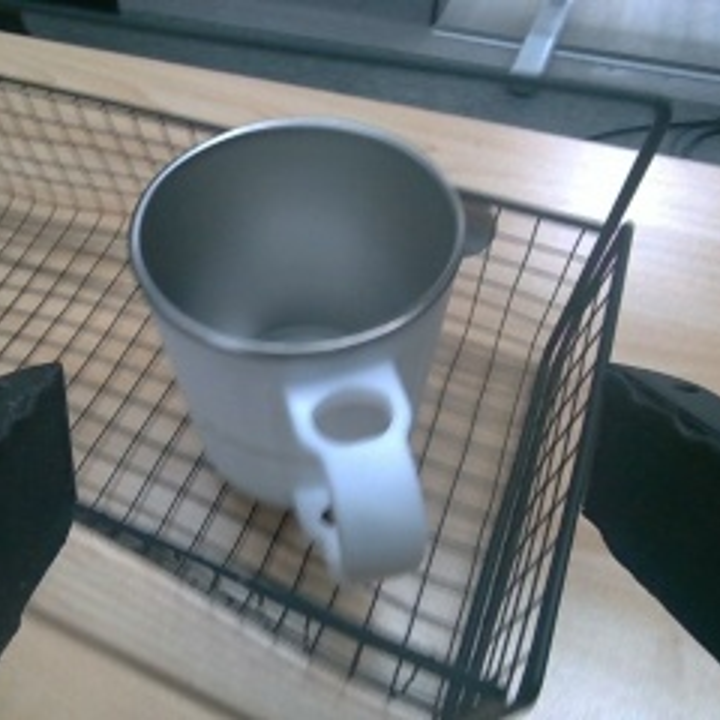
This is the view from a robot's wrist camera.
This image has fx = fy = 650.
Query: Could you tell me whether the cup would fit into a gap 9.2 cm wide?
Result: yes
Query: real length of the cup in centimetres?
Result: 12
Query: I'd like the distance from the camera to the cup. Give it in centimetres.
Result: 22
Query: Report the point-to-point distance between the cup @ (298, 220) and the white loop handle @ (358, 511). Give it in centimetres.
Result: 12
